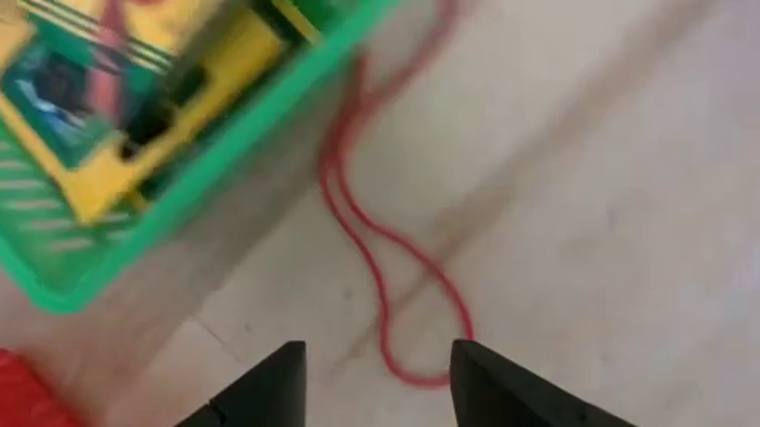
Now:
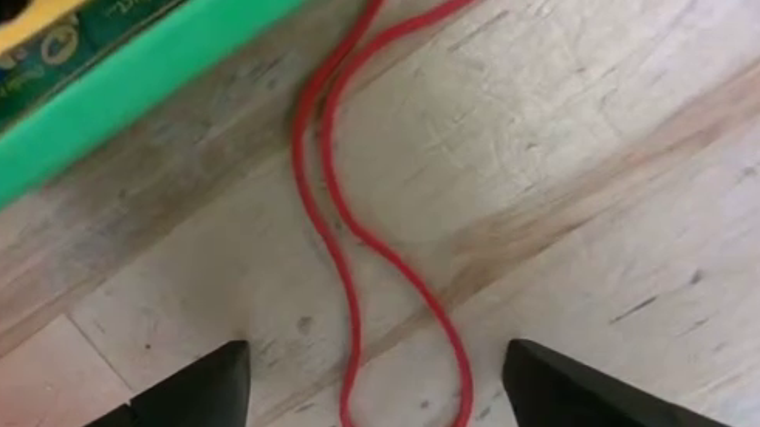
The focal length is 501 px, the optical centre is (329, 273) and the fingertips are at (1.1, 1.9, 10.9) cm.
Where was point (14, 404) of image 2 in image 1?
[164, 388]
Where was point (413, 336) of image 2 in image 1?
[422, 292]
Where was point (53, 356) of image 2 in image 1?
[187, 347]
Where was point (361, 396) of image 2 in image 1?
[394, 342]
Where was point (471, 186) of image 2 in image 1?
[439, 184]
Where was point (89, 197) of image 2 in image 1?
[203, 237]
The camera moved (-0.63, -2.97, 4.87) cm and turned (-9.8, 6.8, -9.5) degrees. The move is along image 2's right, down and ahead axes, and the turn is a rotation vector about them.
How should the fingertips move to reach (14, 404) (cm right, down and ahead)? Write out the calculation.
Same point in image 1: (164, 388)
Lens distortion: small
Without the rotation = (164, 388) rotated by (9.8, -6.8, 9.5) degrees = (89, 270)
Disparity in y = 270 - 404 = -134 px
Pixels from centre = 270 - 273 = -3 px
Depth = (focal length × move down - pixels from centre × move ahead) / disparity = (501 × (-2.97) - (-3) × 4.87) / (-134) = (-1487.97 - (-14.61)) / (-134) = -1473.36 / (-134) = 11.0 cm
Right of the camera = (x - centre x) × depth / focal length = (14 - 329) × 11.0 / 501 = -6.9 cm
Down from the camera = (y - centre y) × depth / focal length = (404 - 273) × 11.0 / 501 = 2.9 cm
Offset = (right, down, depth) - fingertips = (-6.9, 2.9, 11.0) - (1.1, 1.9, 10.9) = (-8.0, 1.0, 0.1) cm
Would the fingertips close on that exact spot? no
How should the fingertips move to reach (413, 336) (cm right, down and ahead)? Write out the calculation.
Same point in image 1: (422, 292)
Lens distortion: small
Without the rotation = (422, 292) rotated by (9.8, -6.8, 9.5) degrees = (365, 217)
Disparity in y = 217 - 336 = -119 px
Pixels from centre = 217 - 273 = -56 px
Depth = (focal length × move down - pixels from centre × move ahead) / disparity = (501 × (-2.97) - (-56) × 4.87) / (-119) = (-1487.97 - (-272.72)) / (-119) = -1215.25 / (-119) = 10.2 cm
Right of the camera = (x - centre x) × depth / focal length = (413 - 329) × 10.2 / 501 = 1.7 cm
Down from the camera = (y - centre y) × depth / focal length = (336 - 273) × 10.2 / 501 = 1.3 cm
Offset = (right, down, depth) - fingertips = (1.7, 1.3, 10.2) - (1.1, 1.9, 10.9) = (0.6, -0.6, -0.7) cm
Would the fingertips close on that exact spot? yes
